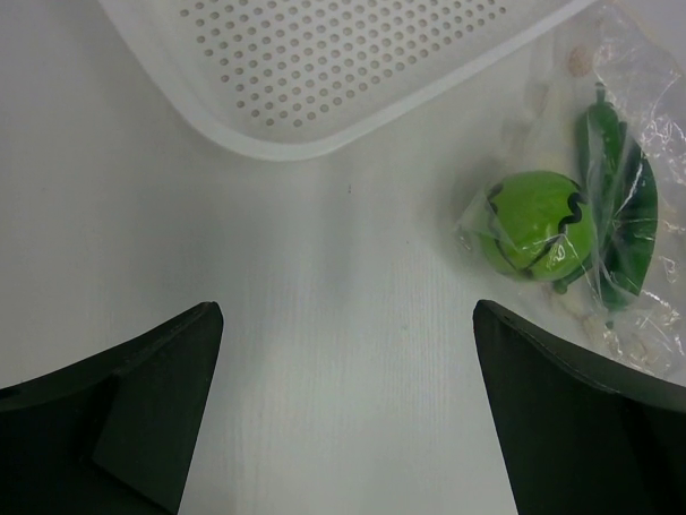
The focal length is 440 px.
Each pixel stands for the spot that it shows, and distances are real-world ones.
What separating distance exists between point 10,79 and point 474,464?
0.448m

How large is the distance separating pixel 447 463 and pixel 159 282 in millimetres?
267

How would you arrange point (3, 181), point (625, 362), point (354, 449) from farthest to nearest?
1. point (625, 362)
2. point (354, 449)
3. point (3, 181)

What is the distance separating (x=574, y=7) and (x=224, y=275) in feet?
0.985

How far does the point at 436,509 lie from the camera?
0.357m

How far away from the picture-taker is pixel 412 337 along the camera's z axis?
0.353 meters

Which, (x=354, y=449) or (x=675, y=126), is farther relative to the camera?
(x=675, y=126)

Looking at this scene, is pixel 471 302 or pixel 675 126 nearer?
pixel 471 302

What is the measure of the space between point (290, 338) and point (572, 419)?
10.39 inches

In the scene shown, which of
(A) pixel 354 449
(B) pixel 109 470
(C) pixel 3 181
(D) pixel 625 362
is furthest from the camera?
(D) pixel 625 362

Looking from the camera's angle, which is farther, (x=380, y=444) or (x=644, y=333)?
(x=644, y=333)

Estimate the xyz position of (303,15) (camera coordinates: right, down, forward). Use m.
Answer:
(-0.030, -0.184, 0.332)

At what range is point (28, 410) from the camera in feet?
0.203

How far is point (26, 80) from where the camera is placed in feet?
0.970

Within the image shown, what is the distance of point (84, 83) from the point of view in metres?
0.303

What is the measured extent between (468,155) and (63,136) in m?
0.301

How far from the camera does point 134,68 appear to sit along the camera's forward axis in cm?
31.0

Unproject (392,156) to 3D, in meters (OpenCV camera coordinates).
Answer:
(0.039, -0.080, 0.350)

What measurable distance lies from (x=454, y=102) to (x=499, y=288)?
0.158 metres

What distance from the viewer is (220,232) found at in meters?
0.322

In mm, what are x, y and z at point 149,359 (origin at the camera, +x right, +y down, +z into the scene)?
(-43, 23, 98)

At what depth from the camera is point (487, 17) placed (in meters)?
0.364

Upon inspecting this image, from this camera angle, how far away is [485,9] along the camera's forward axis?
36.4 cm
